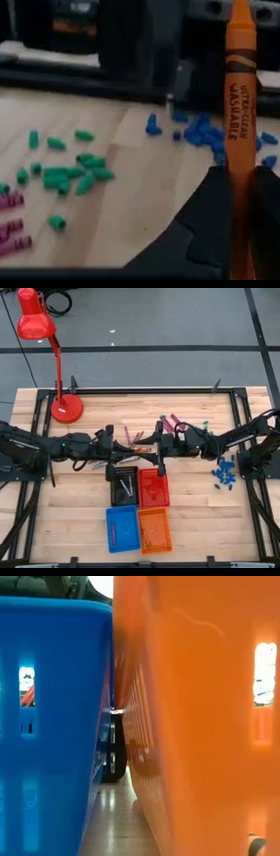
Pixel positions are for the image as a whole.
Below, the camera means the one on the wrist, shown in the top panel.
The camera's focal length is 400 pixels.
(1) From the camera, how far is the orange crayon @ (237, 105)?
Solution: 4.1 inches, roughly.
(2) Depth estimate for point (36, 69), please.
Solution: Its depth is about 26.6 inches.
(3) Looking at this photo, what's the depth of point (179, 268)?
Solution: It's about 2.3 inches away.
